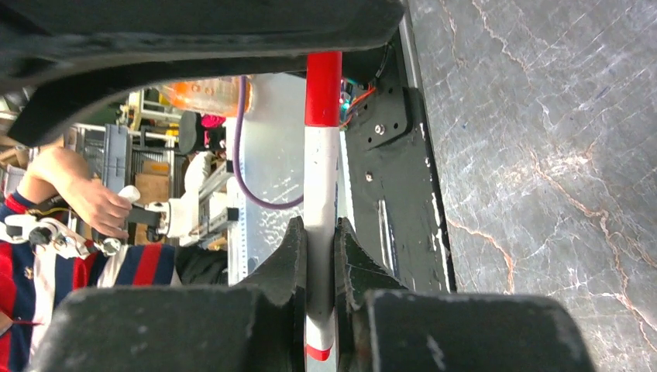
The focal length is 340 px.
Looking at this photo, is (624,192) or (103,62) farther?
(624,192)

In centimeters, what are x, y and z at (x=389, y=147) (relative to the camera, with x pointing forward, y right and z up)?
(35.4, 6.6, 4.2)

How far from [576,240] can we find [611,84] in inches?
3.86

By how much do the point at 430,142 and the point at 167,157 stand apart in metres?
3.673

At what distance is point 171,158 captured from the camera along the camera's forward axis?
352.7cm

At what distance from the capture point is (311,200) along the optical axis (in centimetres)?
11.8

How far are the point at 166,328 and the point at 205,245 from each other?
1.030 m

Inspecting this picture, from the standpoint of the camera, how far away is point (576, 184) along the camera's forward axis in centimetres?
21.3

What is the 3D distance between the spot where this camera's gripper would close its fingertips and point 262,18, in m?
0.094

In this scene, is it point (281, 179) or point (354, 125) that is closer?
point (354, 125)

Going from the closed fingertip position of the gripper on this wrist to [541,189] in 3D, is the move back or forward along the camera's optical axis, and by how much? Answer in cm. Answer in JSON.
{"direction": "forward", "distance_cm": 8.0}

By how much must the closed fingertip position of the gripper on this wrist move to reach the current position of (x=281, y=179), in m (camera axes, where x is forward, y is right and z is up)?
(0.409, -0.074, 0.030)

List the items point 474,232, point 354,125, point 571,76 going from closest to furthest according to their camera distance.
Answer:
point 571,76, point 474,232, point 354,125

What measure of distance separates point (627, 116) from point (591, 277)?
0.098 meters

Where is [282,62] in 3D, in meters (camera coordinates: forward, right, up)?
(0.132, -0.017, 0.049)

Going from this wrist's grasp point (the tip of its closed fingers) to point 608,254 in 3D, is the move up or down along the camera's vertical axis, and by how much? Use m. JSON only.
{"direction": "down", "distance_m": 0.023}

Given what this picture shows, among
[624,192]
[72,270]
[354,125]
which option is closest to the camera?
[624,192]

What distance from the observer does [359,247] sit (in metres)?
0.108

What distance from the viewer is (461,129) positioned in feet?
0.939

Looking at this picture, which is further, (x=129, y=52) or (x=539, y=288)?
(x=539, y=288)

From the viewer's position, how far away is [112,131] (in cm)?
310.6

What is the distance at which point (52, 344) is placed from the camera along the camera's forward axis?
0.105ft

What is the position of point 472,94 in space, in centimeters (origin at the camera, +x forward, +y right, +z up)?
(27.9, 12.2, 7.7)

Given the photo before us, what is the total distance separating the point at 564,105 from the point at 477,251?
121 mm

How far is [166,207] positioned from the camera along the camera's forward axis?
3.006 feet

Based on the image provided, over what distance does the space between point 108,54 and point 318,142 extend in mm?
63

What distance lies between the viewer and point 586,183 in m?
0.209
